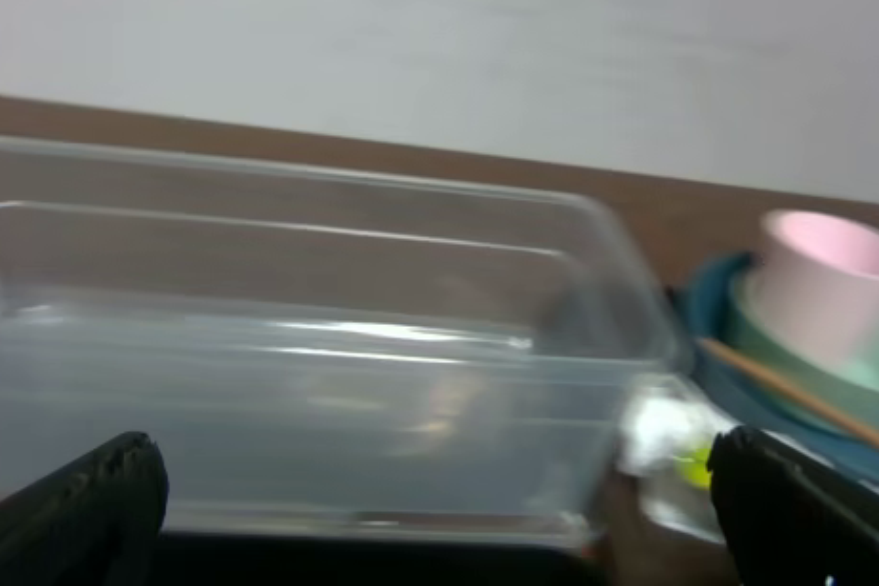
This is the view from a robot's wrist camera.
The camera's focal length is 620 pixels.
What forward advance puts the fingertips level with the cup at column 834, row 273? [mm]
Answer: 214 millimeters.
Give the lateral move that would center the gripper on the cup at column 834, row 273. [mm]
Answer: Right 212 millimeters.
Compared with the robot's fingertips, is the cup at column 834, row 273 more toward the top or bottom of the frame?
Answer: Top.
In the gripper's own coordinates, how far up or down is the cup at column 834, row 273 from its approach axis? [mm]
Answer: Down 84 millimeters.
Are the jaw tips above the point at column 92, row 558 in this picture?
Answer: Yes.
